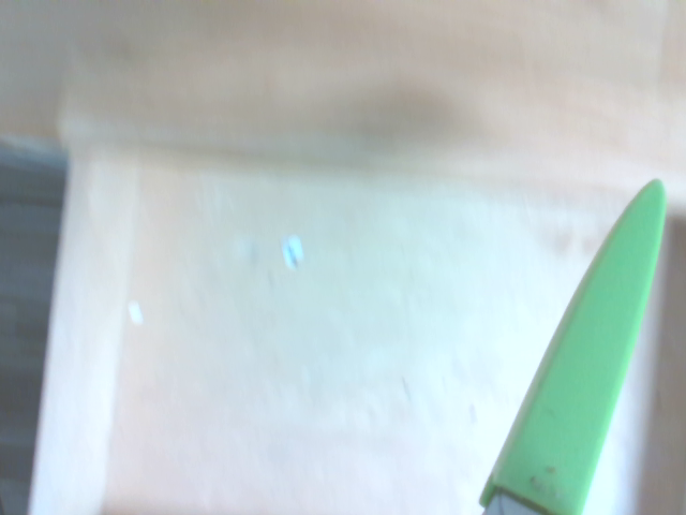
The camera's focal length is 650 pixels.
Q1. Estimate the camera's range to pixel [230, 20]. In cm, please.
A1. 28.4 centimetres

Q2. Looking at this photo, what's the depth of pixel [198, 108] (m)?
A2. 0.284 metres

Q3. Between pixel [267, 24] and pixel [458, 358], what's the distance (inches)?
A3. 7.7 inches

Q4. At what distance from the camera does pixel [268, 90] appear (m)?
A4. 0.284 metres

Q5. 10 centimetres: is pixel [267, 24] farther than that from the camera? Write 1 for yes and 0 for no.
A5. 1

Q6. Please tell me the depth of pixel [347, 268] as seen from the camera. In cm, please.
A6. 35.2 centimetres

